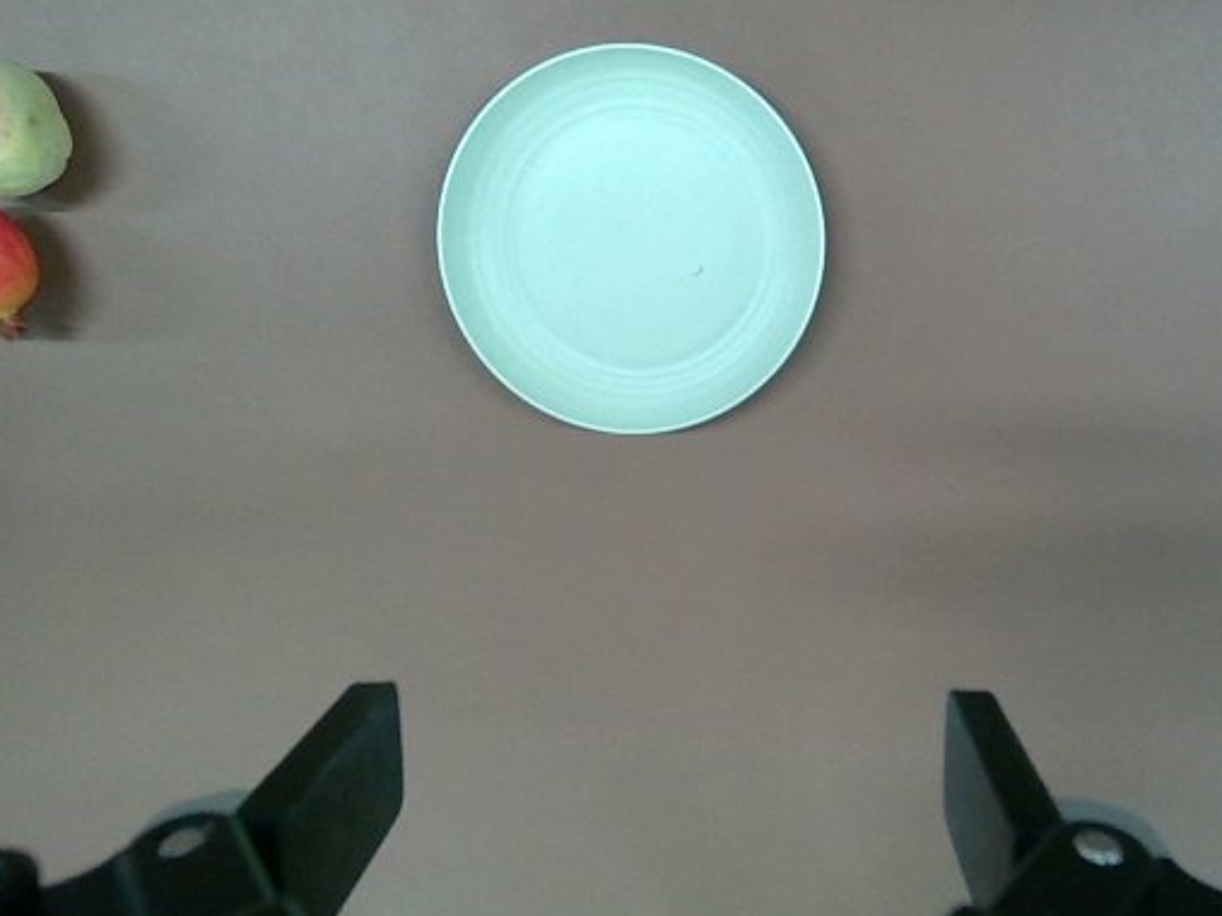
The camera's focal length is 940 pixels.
* **the plate breadth:** 8.9 inches
* **the plate distance from viewpoint:** 22.1 inches
